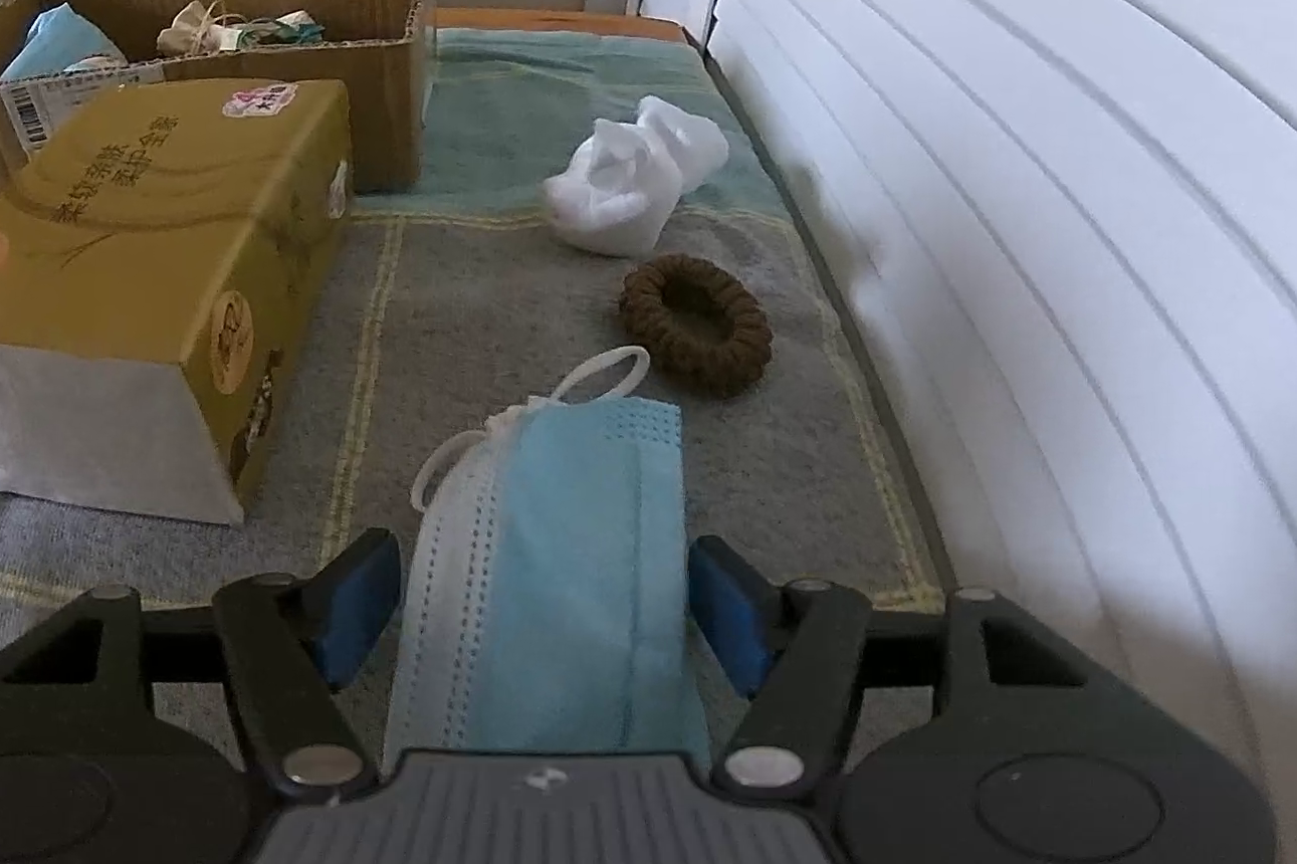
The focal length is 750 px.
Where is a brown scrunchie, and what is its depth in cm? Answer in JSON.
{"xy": [702, 328], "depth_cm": 21.9}
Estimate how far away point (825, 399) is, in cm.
21.5
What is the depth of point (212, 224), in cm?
16.1
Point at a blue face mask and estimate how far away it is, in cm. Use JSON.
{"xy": [547, 600], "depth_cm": 11.9}
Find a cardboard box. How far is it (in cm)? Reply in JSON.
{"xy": [105, 342], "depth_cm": 13.5}
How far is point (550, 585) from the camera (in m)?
0.120
